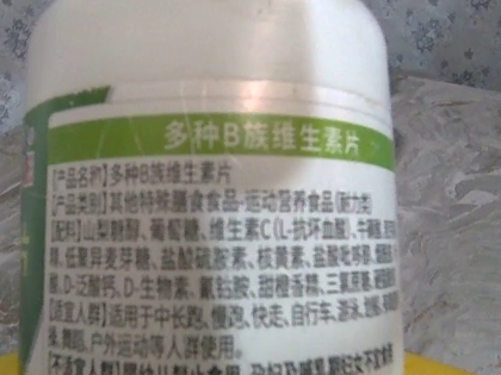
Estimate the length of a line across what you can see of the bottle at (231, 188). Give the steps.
Real size ≈ 4.4 cm
Opposite edges: (23, 188), (394, 188)
Size in the image = 394 − 23 = 371 px
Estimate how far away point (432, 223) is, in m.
0.388
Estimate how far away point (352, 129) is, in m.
0.051
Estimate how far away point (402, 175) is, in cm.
44.6
